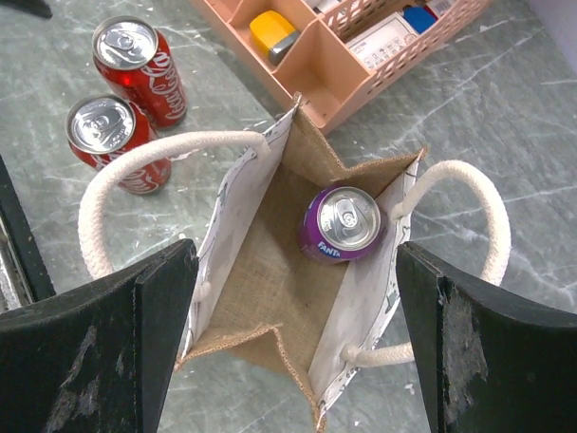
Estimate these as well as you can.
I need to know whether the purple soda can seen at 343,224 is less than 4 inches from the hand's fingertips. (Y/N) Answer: N
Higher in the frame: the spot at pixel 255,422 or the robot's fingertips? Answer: In the frame, the robot's fingertips appear higher than the spot at pixel 255,422.
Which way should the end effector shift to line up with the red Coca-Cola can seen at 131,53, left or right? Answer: Left.
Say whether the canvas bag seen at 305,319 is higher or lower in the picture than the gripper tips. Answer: The canvas bag seen at 305,319 is lower in the picture.
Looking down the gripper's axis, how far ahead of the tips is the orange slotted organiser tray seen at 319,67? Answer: It's 12.7 inches.
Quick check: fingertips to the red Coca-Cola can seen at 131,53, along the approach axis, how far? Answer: 8.6 inches more.
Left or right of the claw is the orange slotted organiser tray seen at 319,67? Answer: Right, as far as I can tell.
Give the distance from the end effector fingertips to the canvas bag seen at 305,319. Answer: 10.6 inches away.
